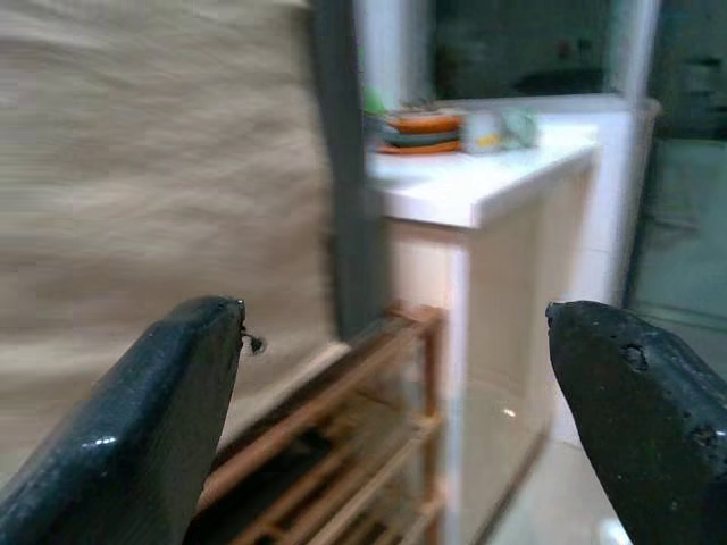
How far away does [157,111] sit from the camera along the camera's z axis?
26.9 centimetres

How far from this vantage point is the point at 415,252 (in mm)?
616

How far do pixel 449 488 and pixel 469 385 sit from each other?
20.3 centimetres

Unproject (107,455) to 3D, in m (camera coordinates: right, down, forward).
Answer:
(-0.031, 0.023, 0.054)

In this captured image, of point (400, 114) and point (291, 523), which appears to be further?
point (400, 114)

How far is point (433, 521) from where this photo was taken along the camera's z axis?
30.19 inches

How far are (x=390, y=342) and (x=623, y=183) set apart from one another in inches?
25.51

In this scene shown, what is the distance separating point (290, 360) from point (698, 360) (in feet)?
1.181

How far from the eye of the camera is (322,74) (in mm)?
362

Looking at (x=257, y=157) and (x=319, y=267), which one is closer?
(x=257, y=157)

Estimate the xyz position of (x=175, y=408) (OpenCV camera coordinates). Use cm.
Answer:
(-2.7, 2.1, 6.6)

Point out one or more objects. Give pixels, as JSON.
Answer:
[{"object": "white table", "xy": [477, 187]}]

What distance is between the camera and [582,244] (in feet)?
3.124

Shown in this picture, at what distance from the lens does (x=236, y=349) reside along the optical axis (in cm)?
9.9

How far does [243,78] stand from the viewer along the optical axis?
1.012ft

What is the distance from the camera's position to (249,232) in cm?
33.6

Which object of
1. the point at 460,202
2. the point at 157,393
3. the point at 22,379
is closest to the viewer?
the point at 157,393

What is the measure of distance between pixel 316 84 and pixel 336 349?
0.243m
